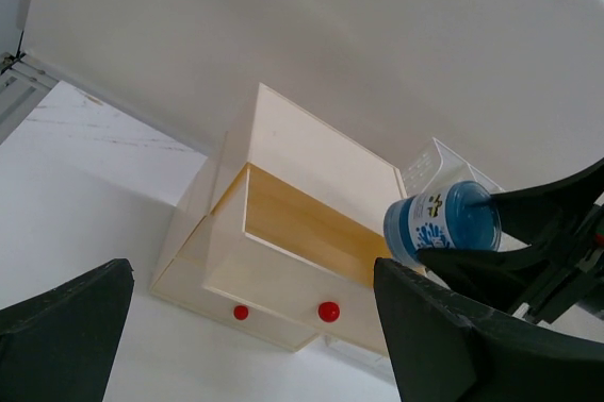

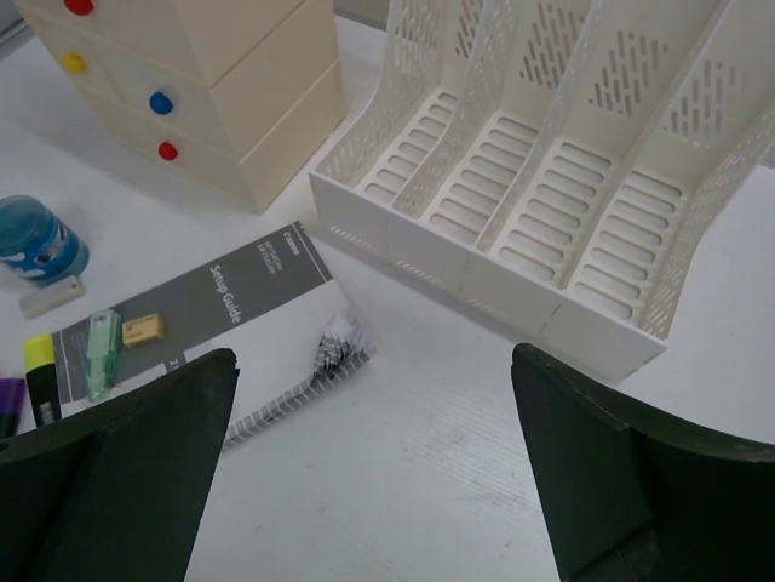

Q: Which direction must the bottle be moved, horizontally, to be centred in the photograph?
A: Right
